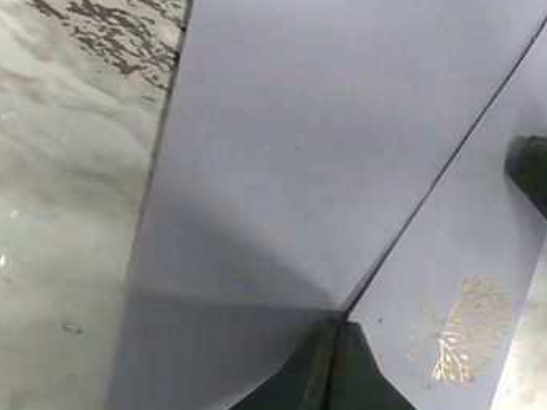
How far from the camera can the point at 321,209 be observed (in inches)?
5.67

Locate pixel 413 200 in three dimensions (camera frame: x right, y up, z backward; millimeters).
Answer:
(35, 1, -152)

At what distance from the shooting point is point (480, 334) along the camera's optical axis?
17.0 centimetres

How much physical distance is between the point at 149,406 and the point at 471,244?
9.0cm

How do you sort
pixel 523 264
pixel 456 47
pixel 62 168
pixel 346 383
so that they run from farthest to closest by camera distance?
pixel 523 264, pixel 456 47, pixel 62 168, pixel 346 383

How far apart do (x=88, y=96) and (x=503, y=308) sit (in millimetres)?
121

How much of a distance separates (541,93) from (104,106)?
0.11m

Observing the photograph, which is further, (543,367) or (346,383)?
(543,367)

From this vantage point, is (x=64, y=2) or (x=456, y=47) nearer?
(x=64, y=2)

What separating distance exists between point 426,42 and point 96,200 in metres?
0.08

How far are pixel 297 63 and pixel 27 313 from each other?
0.240 ft

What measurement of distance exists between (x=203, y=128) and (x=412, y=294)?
0.07m

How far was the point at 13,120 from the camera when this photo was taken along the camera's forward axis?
119 millimetres

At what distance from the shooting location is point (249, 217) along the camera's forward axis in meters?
0.14

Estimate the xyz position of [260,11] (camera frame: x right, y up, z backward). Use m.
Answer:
(-0.002, 0.038, -0.129)

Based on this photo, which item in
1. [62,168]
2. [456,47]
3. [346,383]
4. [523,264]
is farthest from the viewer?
[523,264]

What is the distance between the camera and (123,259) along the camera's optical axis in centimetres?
13.1

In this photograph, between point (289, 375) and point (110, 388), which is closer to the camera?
point (289, 375)

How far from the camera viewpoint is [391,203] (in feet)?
0.49

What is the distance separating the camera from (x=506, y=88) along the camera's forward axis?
0.15m

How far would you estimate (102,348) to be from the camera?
0.438ft

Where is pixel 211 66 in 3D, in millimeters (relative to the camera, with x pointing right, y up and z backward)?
(-12, 27, -128)

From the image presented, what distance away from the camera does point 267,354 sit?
14.7 centimetres
